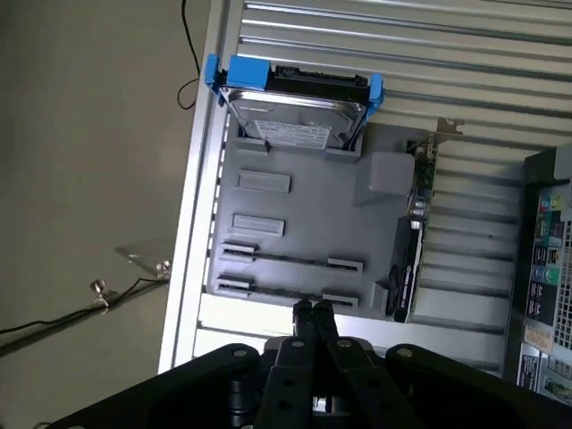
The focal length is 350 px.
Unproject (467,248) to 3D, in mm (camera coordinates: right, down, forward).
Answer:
(194, 32, 372)

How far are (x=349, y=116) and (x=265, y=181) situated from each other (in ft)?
0.47

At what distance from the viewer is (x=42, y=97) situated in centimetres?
130.6

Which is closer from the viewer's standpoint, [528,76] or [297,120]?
[297,120]

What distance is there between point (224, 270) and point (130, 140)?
1084 millimetres

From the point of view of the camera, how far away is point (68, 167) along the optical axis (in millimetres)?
1286

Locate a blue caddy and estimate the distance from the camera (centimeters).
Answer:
(299, 121), 26.5 centimeters

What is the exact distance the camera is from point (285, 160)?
1.223 feet

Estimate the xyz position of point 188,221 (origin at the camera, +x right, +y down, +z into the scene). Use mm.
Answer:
(-107, 3, 387)

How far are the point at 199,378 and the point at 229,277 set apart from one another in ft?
0.92

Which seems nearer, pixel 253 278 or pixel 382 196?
pixel 382 196

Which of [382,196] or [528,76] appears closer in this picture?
[382,196]

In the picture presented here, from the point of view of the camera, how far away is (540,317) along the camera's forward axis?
32.7 cm

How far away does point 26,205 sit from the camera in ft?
4.24

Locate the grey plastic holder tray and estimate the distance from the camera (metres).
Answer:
(304,215), 0.370 metres

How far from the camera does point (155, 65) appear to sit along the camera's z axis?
1277 mm

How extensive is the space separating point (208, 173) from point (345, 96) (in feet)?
0.68

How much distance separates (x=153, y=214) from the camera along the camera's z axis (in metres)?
1.25

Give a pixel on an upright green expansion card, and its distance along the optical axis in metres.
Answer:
(413, 242), 0.294 metres

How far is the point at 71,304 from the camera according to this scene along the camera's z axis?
1.26 metres
